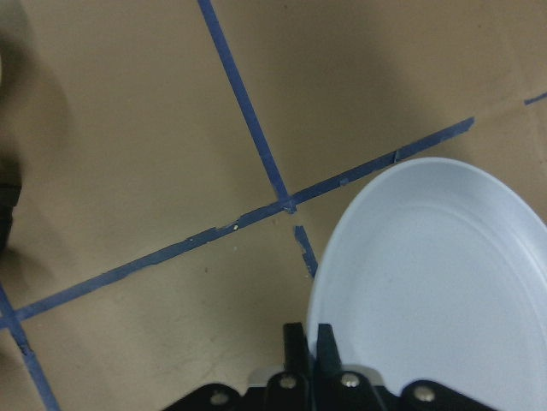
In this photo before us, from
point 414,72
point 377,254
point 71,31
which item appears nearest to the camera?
point 377,254

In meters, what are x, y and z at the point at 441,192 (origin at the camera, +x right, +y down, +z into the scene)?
(0.090, -0.007, 0.216)

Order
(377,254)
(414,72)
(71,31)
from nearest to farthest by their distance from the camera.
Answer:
(377,254) < (71,31) < (414,72)

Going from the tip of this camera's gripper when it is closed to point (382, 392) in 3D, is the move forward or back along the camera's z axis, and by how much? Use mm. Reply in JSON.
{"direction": "back", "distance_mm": 45}

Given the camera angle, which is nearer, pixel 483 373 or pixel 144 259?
pixel 483 373

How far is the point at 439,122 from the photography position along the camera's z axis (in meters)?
0.325

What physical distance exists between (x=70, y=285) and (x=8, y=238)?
55 mm

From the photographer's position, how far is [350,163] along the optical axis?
317 mm

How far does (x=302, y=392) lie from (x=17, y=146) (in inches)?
10.87

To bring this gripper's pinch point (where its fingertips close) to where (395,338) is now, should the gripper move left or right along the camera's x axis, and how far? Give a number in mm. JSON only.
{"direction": "right", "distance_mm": 48}

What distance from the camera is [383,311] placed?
200mm

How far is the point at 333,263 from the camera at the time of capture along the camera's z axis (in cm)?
18.9

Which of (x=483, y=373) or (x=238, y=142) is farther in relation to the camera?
(x=238, y=142)

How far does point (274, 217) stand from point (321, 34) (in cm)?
14.8

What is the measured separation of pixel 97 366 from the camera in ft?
0.973

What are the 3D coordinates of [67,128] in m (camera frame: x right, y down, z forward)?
(-0.152, -0.056, 0.287)

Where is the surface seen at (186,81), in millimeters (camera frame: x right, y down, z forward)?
(-68, -92, 297)

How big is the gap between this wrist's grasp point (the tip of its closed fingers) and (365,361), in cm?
4.8

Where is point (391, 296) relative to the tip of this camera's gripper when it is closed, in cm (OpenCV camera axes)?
(4.7, -1.1, 4.2)

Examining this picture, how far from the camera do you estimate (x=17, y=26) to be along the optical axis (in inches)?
10.99

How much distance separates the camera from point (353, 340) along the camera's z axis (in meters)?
0.192

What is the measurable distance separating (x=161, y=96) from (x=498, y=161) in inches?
10.99

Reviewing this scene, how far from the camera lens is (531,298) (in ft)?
0.776

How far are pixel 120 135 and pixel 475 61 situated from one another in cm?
29.1

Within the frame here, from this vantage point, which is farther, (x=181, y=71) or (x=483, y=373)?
(x=181, y=71)

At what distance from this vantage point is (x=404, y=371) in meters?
0.199
